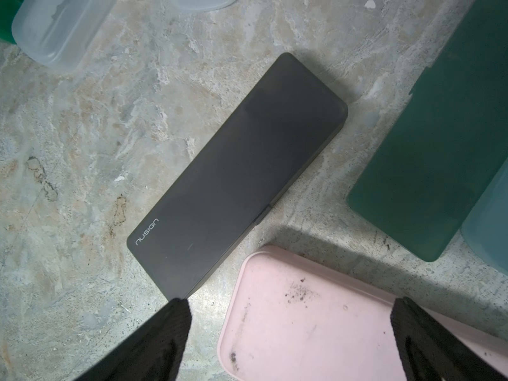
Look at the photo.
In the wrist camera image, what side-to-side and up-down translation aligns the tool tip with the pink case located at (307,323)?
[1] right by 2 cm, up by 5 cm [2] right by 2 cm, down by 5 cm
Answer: [2]
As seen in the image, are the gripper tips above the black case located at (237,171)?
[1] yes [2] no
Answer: [2]
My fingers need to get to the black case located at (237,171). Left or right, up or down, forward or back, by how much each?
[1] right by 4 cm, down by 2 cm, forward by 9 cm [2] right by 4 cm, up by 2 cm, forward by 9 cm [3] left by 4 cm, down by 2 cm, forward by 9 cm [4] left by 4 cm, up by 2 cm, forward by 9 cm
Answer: [4]
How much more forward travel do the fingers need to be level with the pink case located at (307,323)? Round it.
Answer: 3 cm.
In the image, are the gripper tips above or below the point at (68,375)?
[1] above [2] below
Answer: [1]
